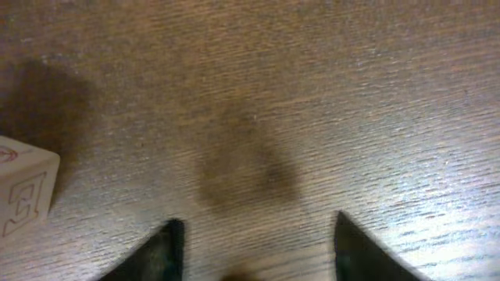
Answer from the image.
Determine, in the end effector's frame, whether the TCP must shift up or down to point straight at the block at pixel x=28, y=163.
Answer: up
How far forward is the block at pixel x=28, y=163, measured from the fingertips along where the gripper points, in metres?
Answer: 0.006 m
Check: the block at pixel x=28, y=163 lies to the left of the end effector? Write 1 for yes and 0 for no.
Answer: 1
